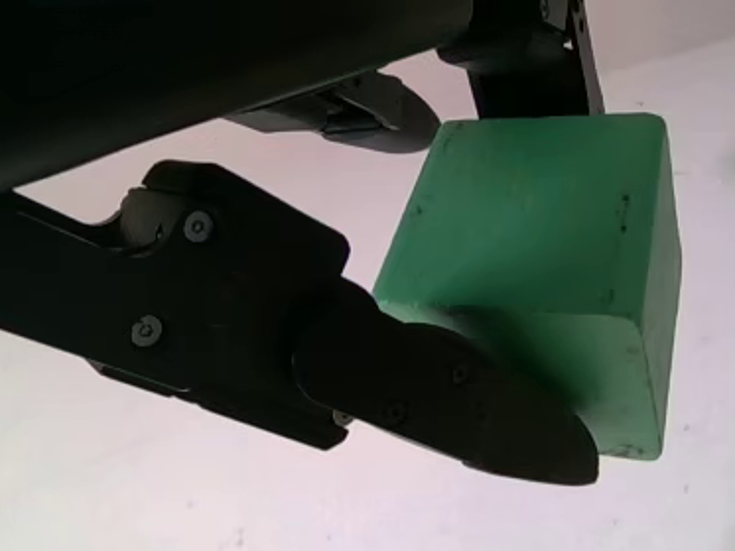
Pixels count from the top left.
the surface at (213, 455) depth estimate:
352 mm
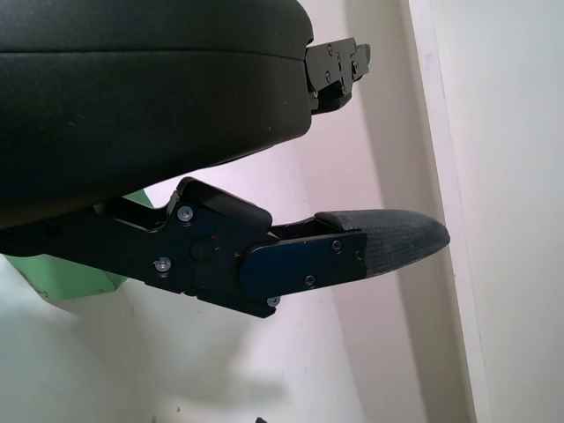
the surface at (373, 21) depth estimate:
484 mm
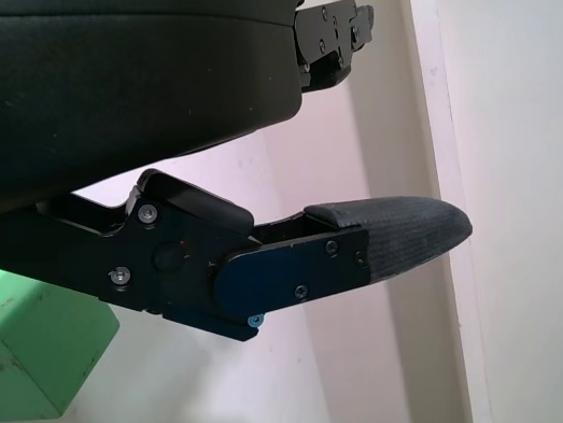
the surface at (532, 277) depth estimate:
536 mm
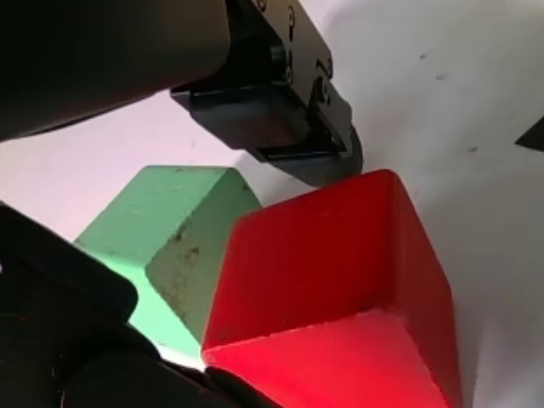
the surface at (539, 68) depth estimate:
248 mm
